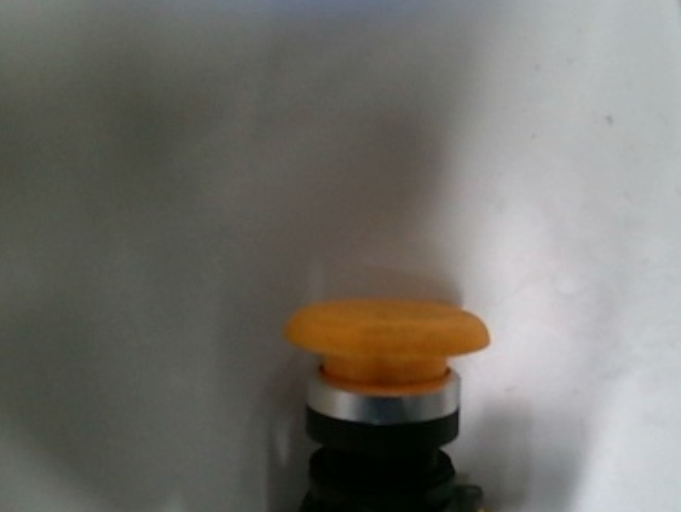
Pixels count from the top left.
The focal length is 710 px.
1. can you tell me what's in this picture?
an orange mushroom-shaped push button with a silver ring and a black base, in front of a plain pale grey and white background.
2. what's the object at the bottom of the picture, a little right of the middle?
a mushroom-style push button
3. dist pixel (516,212) to the button at pixel (387,413), in millimeters? Tell me briefly.
About 56mm.
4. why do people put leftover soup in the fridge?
the cold slows down bacteria, so the soup stays safe to eat for longer.
5. The button at pixel (387,413) — depth, in millimeters? Tell me briefly.
Around 123mm.
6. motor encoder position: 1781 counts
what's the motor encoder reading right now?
it's reading 1781 counts.
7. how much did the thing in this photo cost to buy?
i can't tell its price from a photo.
